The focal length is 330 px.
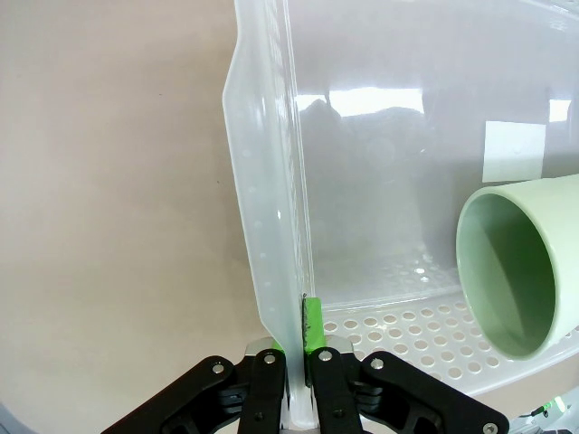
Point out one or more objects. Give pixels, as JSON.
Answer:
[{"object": "basket wall", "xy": [272, 181]}]

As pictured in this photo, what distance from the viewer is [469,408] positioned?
6.7 cm

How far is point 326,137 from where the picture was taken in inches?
6.17

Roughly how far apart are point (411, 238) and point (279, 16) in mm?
139

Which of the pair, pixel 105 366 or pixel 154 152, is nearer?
pixel 154 152

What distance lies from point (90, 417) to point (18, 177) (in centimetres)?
25.0

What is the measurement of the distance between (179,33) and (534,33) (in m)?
0.20

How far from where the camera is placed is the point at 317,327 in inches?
4.63

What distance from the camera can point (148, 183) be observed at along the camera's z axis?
6.38 inches

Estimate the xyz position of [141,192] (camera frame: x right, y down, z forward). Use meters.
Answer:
(-0.079, -0.016, 0.164)

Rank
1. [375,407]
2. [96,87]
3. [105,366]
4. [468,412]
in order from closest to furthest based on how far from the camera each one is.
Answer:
[468,412], [375,407], [96,87], [105,366]

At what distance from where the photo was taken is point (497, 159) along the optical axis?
161 mm

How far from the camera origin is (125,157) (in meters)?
0.16

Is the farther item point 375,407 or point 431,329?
point 431,329

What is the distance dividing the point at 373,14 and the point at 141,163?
5.42 inches

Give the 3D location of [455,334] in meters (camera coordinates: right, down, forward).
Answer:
(0.096, 0.065, 0.165)

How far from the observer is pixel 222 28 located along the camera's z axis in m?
0.13

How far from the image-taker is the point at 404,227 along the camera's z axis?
17.9cm
